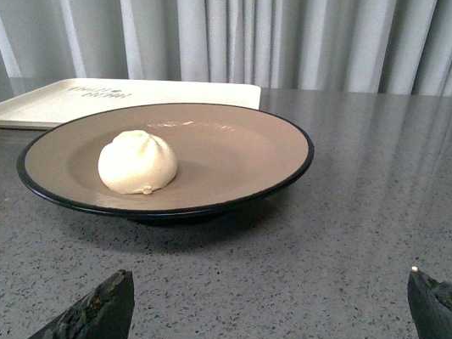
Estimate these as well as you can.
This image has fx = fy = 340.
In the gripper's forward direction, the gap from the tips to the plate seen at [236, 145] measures 22.7cm.
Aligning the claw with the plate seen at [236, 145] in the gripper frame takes 0.9cm to the left and 4.2cm down.
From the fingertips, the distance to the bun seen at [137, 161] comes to 15.9cm.
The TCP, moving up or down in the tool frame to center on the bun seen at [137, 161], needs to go 2.1cm down.
